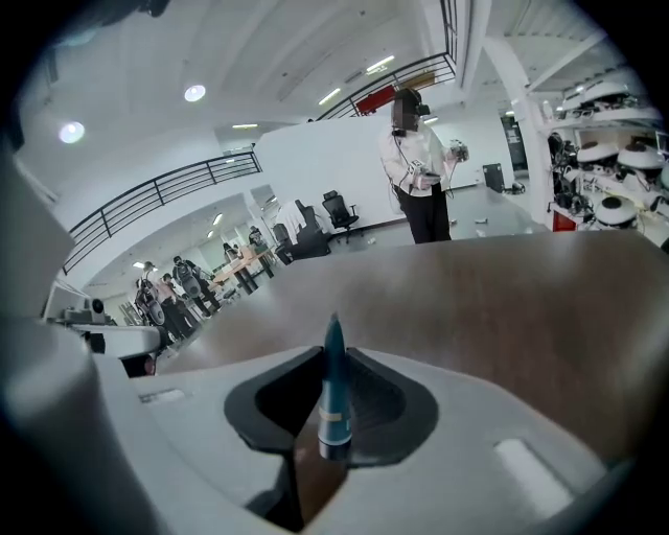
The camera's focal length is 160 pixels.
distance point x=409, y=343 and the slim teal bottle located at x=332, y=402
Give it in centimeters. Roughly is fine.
12 centimetres.
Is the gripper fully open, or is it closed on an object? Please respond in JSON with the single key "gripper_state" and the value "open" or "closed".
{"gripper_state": "closed"}
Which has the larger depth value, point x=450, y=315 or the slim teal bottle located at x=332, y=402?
Point x=450, y=315.
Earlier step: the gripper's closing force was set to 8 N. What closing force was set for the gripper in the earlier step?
The gripper's closing force was set to 8 N.
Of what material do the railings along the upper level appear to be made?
Dark-painted metal
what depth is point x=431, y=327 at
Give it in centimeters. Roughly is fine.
17 centimetres.
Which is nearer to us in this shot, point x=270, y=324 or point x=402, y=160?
Point x=270, y=324.
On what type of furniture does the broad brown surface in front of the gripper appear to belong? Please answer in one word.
Table
